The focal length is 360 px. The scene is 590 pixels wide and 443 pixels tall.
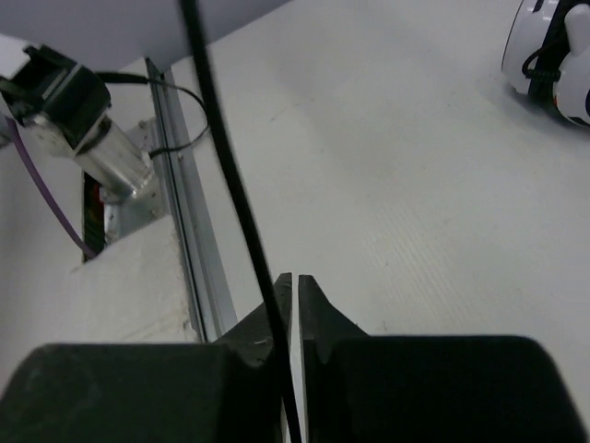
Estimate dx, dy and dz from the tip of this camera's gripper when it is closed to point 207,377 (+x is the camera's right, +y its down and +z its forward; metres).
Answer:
(-0.006, -0.009, -0.116)

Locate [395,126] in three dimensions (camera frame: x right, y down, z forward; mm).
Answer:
(103, -105, 390)

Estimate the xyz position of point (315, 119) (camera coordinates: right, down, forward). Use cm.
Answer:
(1.9, -12.5, 43.5)

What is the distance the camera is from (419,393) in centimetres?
3.1

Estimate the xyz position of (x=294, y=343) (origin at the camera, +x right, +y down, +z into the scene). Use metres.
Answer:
(-0.004, 0.098, 0.298)

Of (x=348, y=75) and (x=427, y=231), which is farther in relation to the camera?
(x=348, y=75)

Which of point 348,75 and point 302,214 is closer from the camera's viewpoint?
point 302,214

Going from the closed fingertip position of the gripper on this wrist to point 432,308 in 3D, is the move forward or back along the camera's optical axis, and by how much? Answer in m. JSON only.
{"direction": "forward", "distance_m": 0.131}

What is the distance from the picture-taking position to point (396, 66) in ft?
1.444

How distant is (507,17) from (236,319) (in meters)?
0.461

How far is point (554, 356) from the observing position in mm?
239

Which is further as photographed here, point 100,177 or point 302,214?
point 100,177

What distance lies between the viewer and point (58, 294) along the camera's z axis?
1.348 ft

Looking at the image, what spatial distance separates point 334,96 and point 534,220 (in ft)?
0.867

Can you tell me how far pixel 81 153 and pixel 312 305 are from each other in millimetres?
393

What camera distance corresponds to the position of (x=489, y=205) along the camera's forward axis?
31.0 centimetres

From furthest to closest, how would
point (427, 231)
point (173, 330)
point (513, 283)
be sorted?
1. point (173, 330)
2. point (427, 231)
3. point (513, 283)

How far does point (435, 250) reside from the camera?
303mm

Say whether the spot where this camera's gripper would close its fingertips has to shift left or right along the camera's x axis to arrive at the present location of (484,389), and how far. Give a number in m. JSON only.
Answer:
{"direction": "right", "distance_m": 0.018}

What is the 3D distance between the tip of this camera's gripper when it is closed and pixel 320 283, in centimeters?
17.5

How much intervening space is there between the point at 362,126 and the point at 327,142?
4.3cm

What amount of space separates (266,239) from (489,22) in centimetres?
37.3

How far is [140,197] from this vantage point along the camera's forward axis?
1.461 ft

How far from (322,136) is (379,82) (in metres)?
0.100

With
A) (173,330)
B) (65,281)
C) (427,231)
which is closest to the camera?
(427,231)

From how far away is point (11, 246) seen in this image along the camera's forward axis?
48.6 centimetres

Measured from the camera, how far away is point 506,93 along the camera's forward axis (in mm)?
367
